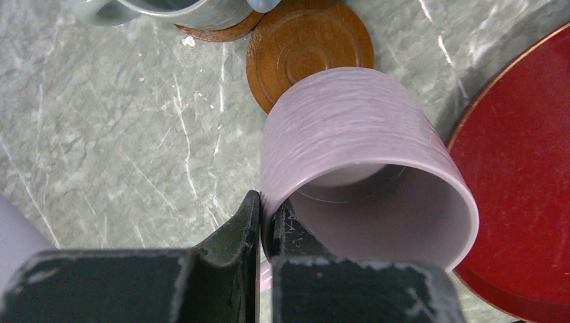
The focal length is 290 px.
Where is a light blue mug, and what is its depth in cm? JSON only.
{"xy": [206, 15], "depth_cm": 18.5}
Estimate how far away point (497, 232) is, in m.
0.283
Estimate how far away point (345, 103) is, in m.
0.128
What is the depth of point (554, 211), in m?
0.267
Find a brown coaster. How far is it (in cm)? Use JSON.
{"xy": [311, 37], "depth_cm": 24.1}
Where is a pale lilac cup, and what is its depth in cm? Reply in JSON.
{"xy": [357, 161], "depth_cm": 10.2}
